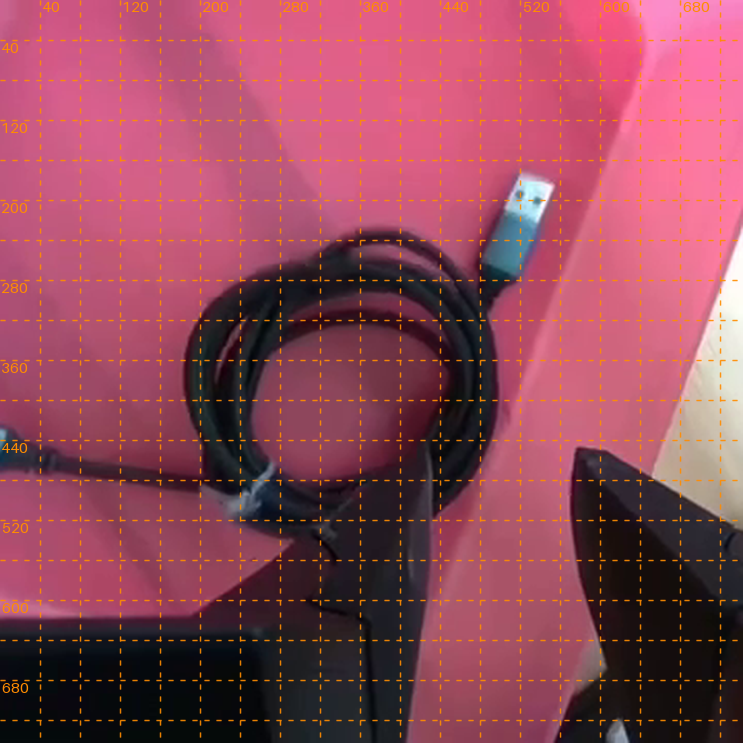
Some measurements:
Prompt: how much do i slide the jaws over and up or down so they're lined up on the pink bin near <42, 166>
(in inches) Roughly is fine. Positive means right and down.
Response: [-5, -2]

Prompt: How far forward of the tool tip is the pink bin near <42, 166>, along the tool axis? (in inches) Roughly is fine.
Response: 3

